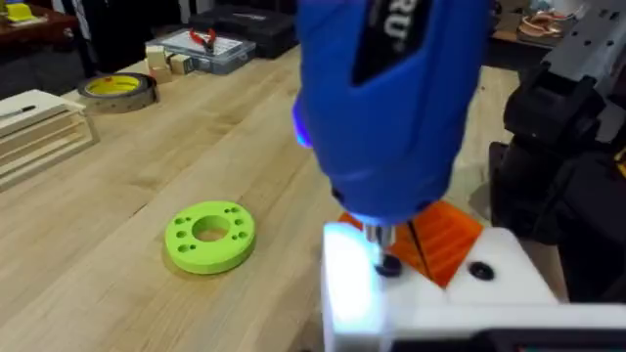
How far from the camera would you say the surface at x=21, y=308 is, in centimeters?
About 30.1 cm.
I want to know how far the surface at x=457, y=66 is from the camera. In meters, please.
That's 0.075 m.
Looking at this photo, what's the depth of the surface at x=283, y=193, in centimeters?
I'd estimate 43.9 cm.
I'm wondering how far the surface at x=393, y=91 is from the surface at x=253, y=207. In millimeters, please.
Best guess: 354 mm.
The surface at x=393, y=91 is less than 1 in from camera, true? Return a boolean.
False
